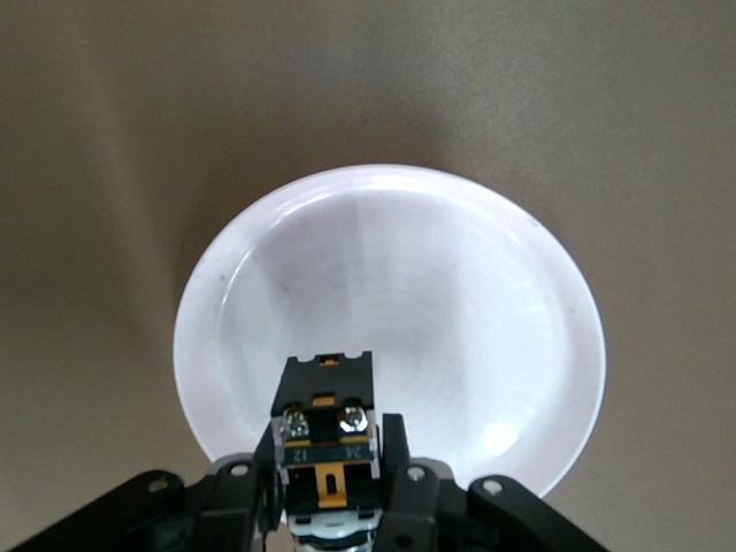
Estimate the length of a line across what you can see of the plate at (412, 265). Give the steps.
Real span ≈ 17.9 cm
Edge pixels: (181, 298), (603, 345)
Apparent span = √((603 − 181)² + (345 − 298)²) = 425 px
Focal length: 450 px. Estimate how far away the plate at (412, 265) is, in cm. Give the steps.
Depth = focal length × real span / apparent span = 450 × 17.9 / 425 = 19.0 cm
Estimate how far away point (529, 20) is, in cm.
16.5
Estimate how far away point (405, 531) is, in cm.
8.9
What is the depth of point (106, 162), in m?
0.192
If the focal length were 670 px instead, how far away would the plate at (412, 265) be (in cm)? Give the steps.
Depth = focal length × real span / apparent span = 670 × 17.9 / 425 = 28.2 cm
